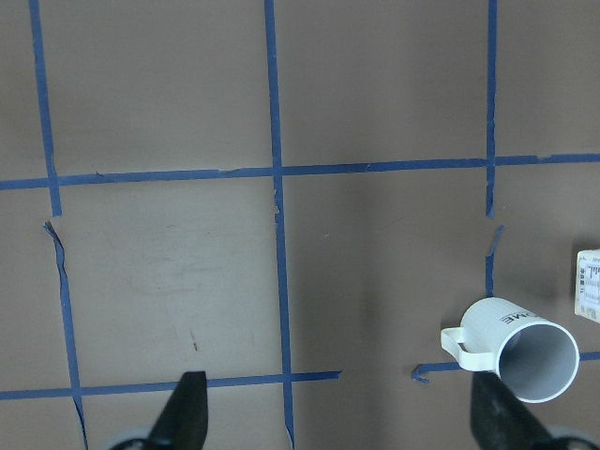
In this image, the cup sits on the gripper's right.
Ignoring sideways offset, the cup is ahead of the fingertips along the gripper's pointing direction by 303 millimeters.
